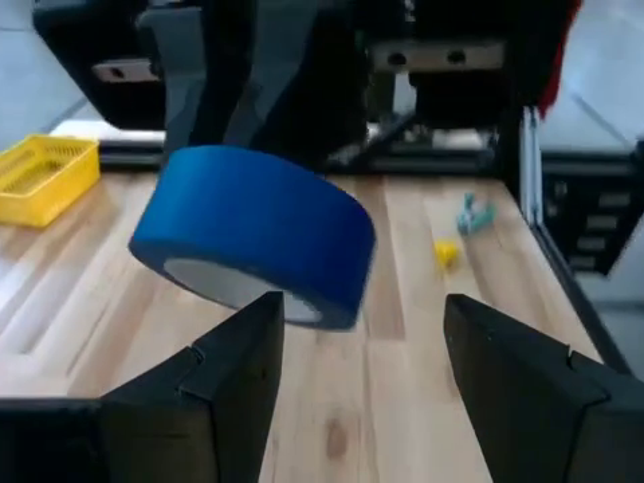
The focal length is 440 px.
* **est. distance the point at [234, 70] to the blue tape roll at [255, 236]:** 0.095 meters
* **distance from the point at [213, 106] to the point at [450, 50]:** 0.083 meters
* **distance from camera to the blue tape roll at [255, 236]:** 0.093 meters
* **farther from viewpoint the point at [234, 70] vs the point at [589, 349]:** the point at [589, 349]
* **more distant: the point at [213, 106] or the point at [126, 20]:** the point at [126, 20]
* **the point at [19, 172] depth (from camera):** 0.624 meters
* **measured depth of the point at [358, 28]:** 0.148 meters
